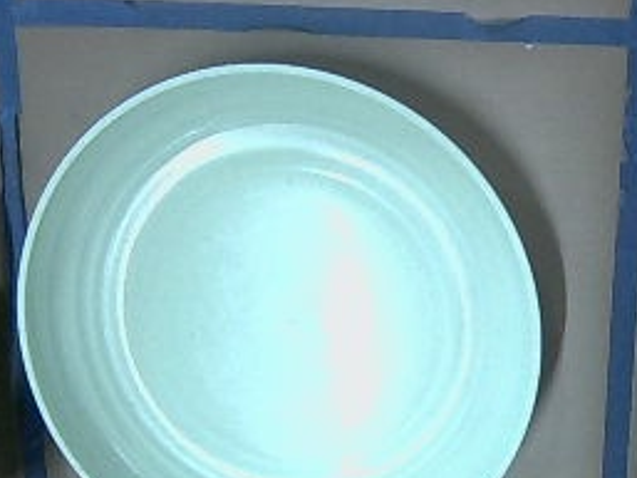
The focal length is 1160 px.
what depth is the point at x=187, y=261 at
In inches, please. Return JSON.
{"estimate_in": 17.9}
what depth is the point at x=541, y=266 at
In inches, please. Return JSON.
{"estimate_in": 16.8}
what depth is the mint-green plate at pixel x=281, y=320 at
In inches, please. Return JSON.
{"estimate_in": 17.7}
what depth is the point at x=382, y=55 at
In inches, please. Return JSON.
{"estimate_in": 16.9}
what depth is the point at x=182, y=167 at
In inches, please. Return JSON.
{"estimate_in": 17.5}
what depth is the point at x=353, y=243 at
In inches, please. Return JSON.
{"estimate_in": 17.2}
